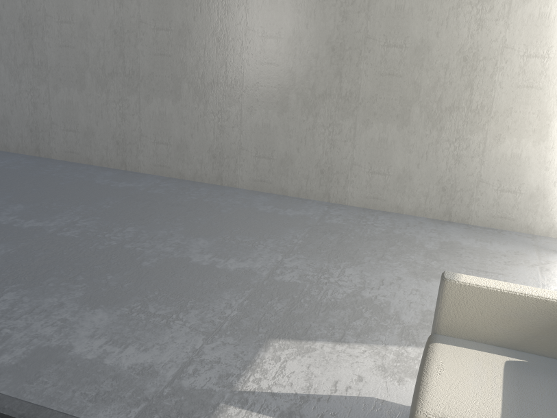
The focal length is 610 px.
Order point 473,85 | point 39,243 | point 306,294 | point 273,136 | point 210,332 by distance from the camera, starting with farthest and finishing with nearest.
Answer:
point 273,136, point 473,85, point 39,243, point 306,294, point 210,332

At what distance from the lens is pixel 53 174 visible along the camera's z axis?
5.49 meters

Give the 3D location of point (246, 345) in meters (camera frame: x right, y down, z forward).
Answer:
(-0.15, 0.65, 2.87)

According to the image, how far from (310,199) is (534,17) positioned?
216cm

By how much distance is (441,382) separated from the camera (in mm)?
2002

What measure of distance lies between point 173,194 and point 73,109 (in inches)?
59.1

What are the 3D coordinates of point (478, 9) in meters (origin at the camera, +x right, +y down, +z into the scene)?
(1.44, -1.43, 4.46)

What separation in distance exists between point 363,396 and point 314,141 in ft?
9.54

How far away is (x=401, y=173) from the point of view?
4948 mm

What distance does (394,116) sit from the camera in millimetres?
4848

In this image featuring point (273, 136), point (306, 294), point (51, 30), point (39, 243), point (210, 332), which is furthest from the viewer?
point (51, 30)

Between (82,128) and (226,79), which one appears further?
(82,128)

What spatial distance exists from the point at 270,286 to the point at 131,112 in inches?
110

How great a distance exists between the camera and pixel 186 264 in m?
3.74

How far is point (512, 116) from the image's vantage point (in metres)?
4.58

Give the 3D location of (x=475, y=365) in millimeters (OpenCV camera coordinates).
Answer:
(683, 543, 2112)

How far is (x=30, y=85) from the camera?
19.3 ft

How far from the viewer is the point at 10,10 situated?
18.8 feet

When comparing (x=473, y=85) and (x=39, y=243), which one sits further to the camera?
(x=473, y=85)

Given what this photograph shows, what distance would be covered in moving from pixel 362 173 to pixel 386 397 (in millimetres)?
2745

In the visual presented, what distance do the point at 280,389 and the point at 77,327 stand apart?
1.07m

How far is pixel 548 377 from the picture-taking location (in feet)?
6.81

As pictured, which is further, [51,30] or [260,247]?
[51,30]
